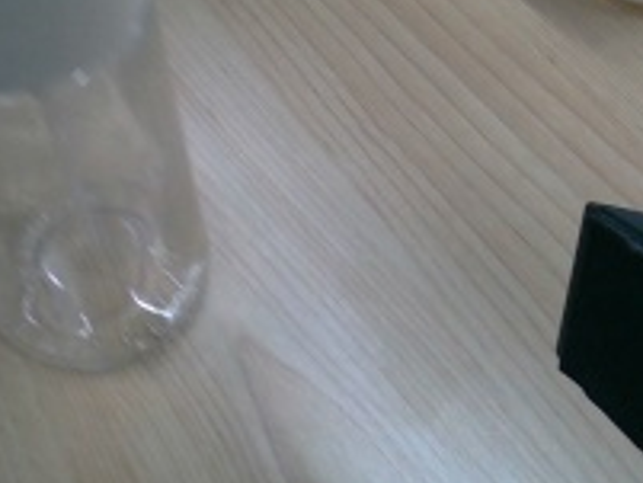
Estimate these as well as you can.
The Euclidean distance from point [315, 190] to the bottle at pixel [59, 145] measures 8.1 cm.
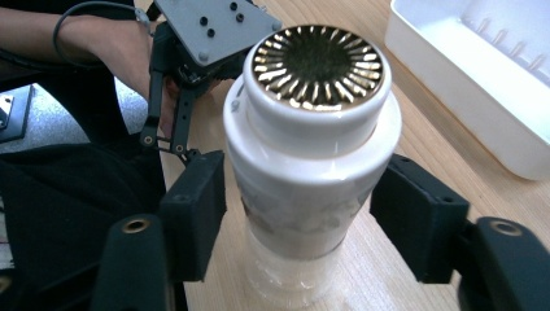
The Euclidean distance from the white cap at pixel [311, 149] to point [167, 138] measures 17.9 cm.
